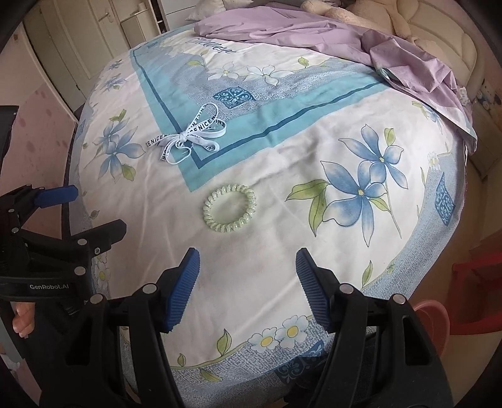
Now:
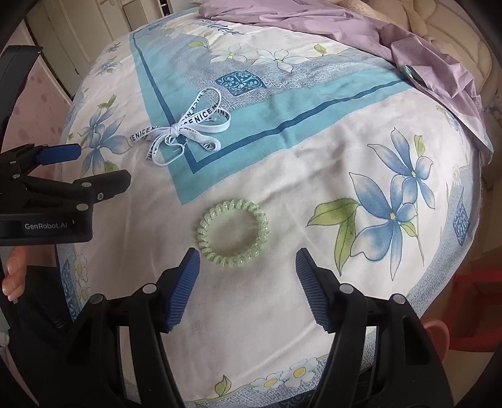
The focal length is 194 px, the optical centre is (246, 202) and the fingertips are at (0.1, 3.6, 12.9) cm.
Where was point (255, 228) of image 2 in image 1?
[246, 203]
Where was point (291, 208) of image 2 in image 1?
[273, 189]
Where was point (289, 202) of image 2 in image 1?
[272, 184]
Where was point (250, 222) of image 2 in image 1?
[242, 200]
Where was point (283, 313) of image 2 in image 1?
[271, 266]
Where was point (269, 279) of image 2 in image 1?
[258, 239]
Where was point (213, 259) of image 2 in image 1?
[215, 226]
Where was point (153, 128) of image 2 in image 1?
[165, 135]
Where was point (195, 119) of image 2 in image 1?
[199, 128]
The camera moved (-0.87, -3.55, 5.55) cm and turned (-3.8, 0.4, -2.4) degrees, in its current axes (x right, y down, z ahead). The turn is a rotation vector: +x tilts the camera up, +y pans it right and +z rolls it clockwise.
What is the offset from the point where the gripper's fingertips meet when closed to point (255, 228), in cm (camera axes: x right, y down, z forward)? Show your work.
Same point in image 1: (246, 203)
Lens distortion: small
Without the rotation = (246, 203) rotated by (3.8, -0.4, 2.4) degrees = (245, 190)
Parallax in y = 190 - 228 = -38 px
Pixels from centre = 190 - 202 = -12 px
Depth = (focal length * move down - pixels from centre * move ahead) / parallax = (194 * (-3.55) - (-12) * 5.55) / (-38) = (-688.7 - (-66.6)) / (-38) = -622.1 / (-38) = 16.4 cm
Right of the camera = (x - centre x) * depth / focal length = (255 - 246) * 16.4 / 194 = 0.8 cm
Down from the camera = (y - centre y) * depth / focal length = (228 - 202) * 16.4 / 194 = 2.2 cm
Offset = (right, down, depth) - fingertips = (0.8, 2.2, 16.4) - (0.1, 3.6, 12.9) = (0.7, -1.4, 3.5) cm
Between the fingers? no
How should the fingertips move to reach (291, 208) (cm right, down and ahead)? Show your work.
Same point in image 1: (273, 189)
Lens distortion: small
Without the rotation = (273, 189) rotated by (3.8, -0.4, 2.4) degrees = (273, 177)
Parallax in y = 177 - 208 = -31 px
Pixels from centre = 177 - 202 = -25 px
Depth = (focal length * move down - pixels from centre * move ahead) / parallax = (194 * (-3.55) - (-25) * 5.55) / (-31) = (-688.7 - (-138.75)) / (-31) = -549.95 / (-31) = 17.7 cm
Right of the camera = (x - centre x) * depth / focal length = (291 - 246) * 17.7 / 194 = 4.1 cm
Down from the camera = (y - centre y) * depth / focal length = (208 - 202) * 17.7 / 194 = 0.5 cm
Offset = (right, down, depth) - fingertips = (4.1, 0.5, 17.7) - (0.1, 3.6, 12.9) = (4.0, -3.1, 4.8) cm
Between the fingers? no
